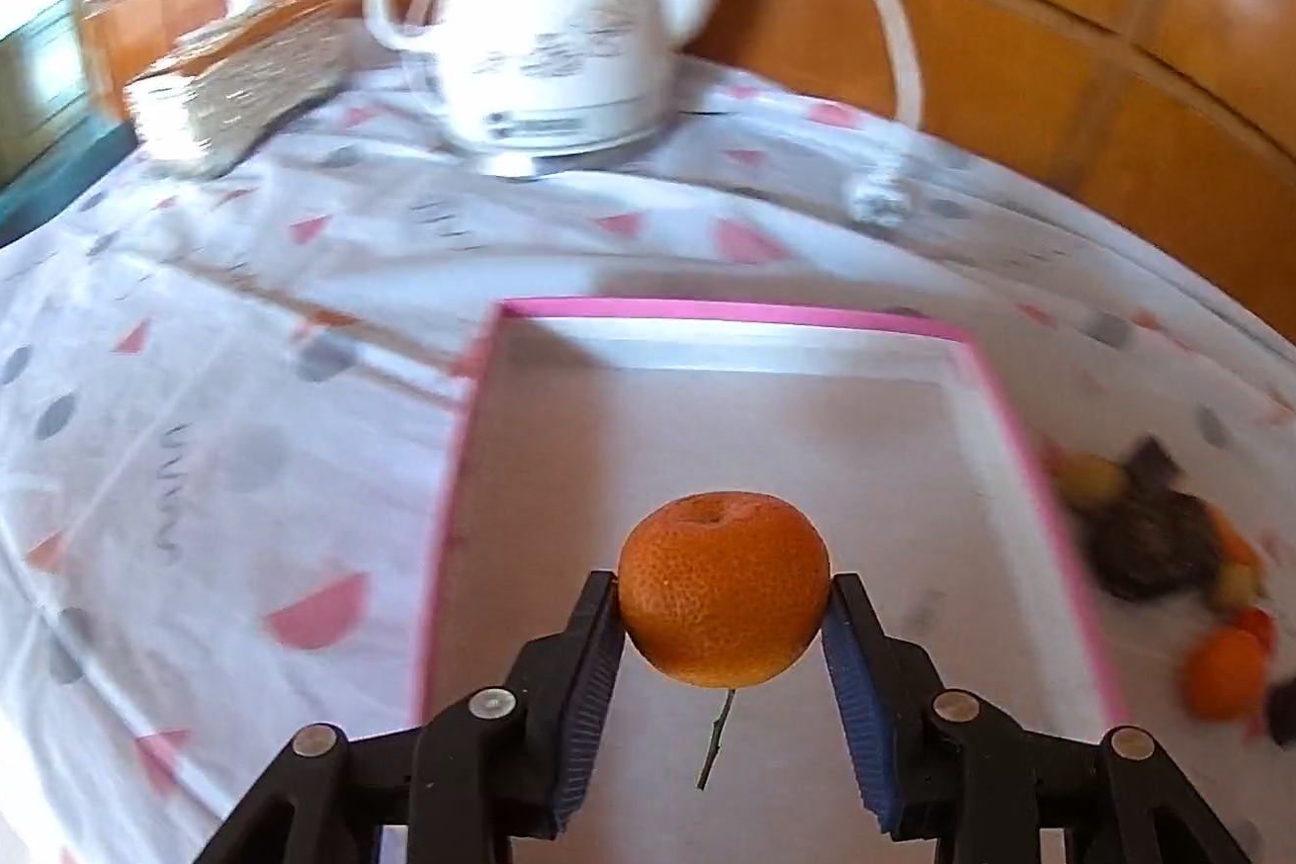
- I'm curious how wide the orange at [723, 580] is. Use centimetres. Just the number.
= 3.8
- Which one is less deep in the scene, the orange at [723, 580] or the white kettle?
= orange
